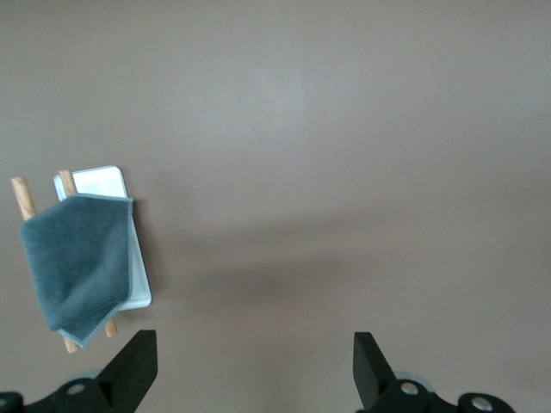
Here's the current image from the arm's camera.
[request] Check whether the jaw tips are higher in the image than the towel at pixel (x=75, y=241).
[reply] No.
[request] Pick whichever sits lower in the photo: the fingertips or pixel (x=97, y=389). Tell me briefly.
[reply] Pixel (x=97, y=389) is lower in the photo.
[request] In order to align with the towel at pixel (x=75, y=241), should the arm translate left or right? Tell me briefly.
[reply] The towel? left.
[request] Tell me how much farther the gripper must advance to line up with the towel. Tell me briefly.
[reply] Still 27.6 centimetres.
